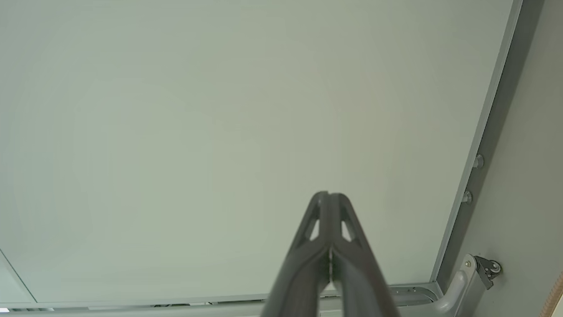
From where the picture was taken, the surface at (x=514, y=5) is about 533 millimetres away.
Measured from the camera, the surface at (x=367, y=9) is 555 millimetres away.
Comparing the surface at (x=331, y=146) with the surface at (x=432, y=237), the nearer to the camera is the surface at (x=331, y=146).
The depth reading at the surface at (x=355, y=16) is 562 millimetres.
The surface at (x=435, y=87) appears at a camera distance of 612 millimetres.
